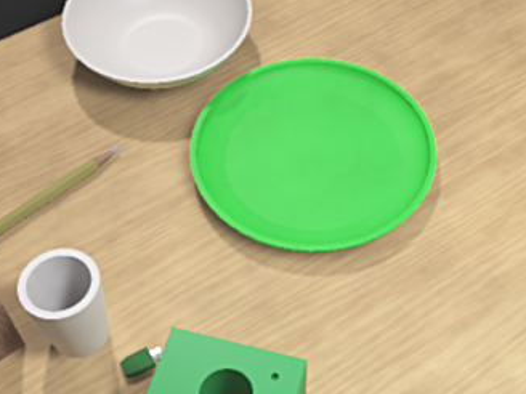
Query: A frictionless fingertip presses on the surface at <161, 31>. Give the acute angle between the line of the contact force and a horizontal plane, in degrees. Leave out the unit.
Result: 90
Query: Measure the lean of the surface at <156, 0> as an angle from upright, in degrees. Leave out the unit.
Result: 53
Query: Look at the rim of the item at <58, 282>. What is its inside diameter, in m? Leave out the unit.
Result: 0.041
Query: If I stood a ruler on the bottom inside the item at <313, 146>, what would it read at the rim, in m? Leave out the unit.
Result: 0.013
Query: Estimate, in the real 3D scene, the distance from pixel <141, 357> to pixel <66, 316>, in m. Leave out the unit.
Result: 0.071
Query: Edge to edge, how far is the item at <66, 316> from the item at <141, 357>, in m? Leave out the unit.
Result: 0.019
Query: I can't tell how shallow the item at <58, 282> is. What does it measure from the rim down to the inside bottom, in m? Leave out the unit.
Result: 0.064
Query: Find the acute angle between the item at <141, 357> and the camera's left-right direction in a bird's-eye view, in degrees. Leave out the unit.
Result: 29
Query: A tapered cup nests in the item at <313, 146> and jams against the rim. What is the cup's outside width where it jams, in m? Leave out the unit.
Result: 0.180
